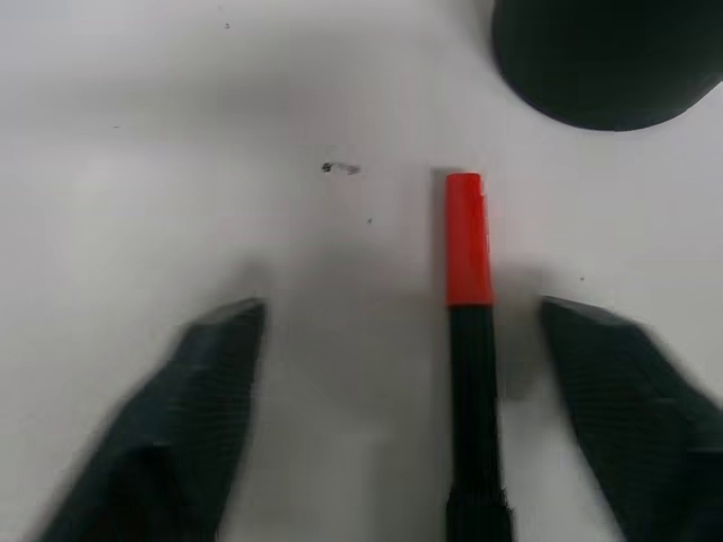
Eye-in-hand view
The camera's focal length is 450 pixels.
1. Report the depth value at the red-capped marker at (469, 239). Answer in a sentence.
The distance between the lens and the red-capped marker at (469, 239) is 10.3 cm.
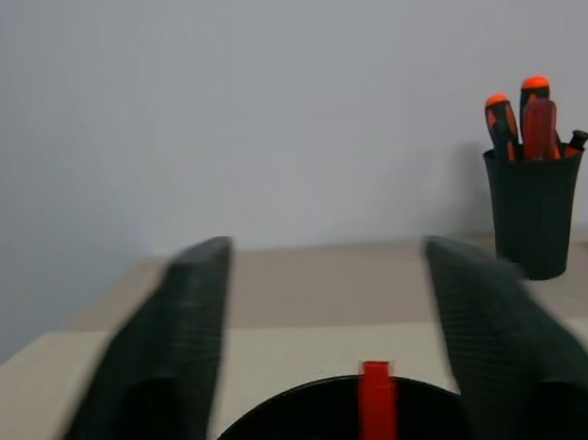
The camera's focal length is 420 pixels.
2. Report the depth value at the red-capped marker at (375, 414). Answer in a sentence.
The distance between the lens and the red-capped marker at (375, 414) is 13.9 cm.
